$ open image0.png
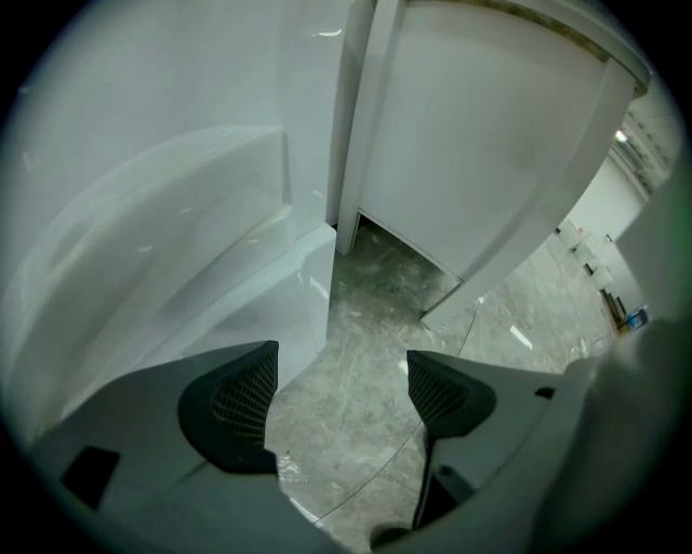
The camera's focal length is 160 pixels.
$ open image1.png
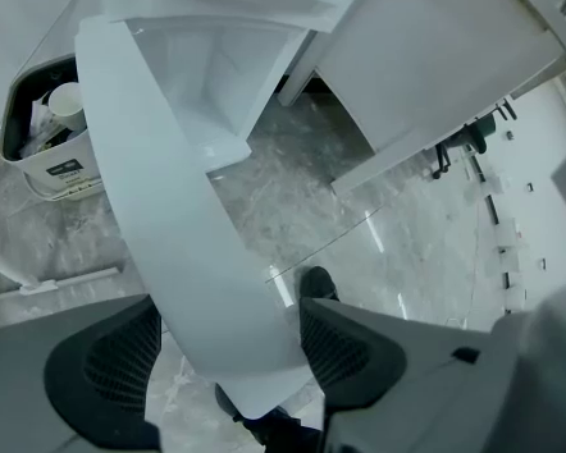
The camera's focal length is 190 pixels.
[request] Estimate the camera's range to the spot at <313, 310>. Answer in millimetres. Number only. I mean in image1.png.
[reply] 84
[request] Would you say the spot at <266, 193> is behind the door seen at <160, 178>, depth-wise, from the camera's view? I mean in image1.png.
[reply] Yes.
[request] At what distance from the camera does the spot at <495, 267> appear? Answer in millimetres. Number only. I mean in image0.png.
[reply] 267
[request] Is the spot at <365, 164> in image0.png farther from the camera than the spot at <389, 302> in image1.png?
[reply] No.
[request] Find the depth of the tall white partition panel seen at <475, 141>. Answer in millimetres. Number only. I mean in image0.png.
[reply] 193
